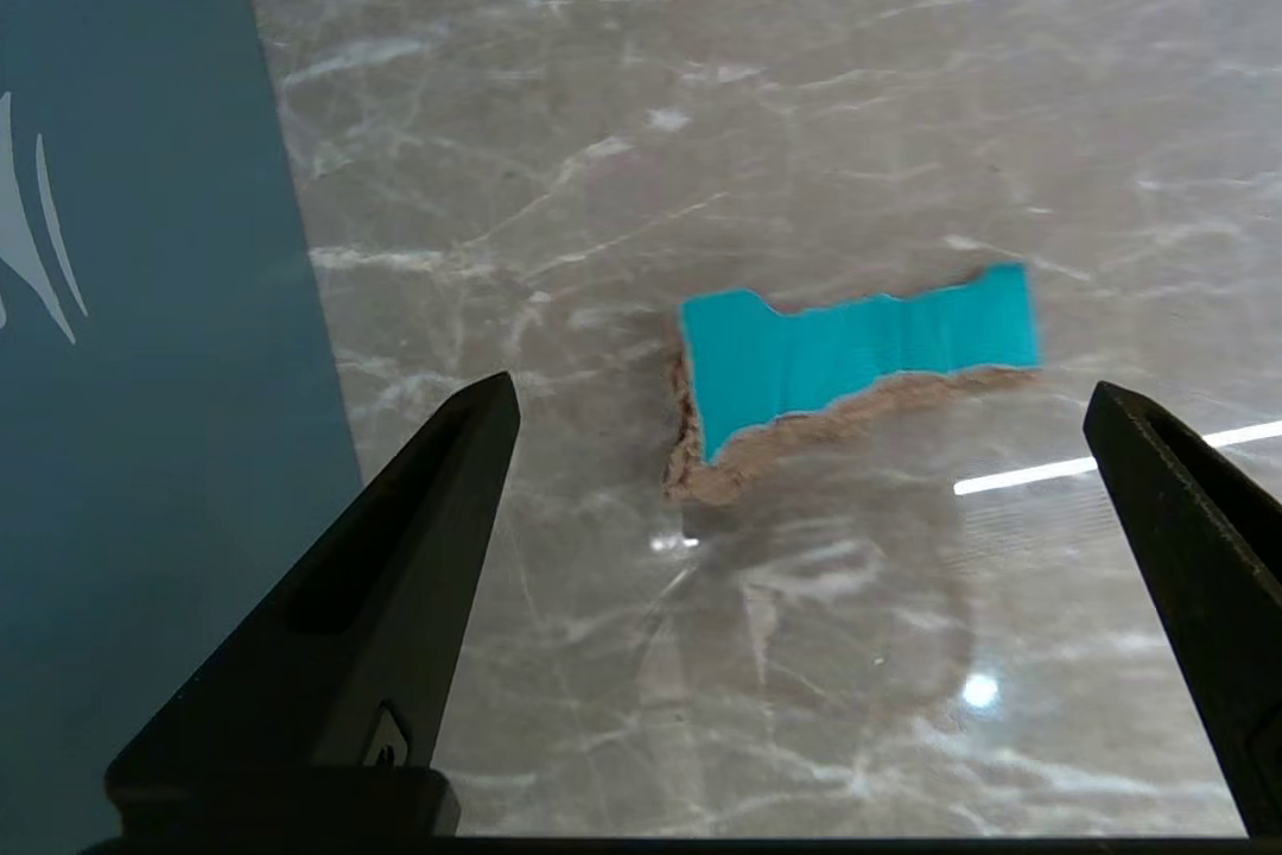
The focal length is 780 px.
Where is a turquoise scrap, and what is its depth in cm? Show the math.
Location: (778, 363)
Endpoints: (692, 381), (1033, 323)
Size in pixels = √((1033 - 692)² + (381 - 323)²) = 346 px
Real size ≈ 9.2 cm
Distance = focal length · real size / size in pixels = 780 · 9.2 / 346 = 20.7 cm
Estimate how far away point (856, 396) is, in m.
0.207
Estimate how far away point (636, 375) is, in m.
0.216
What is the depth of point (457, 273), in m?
0.220
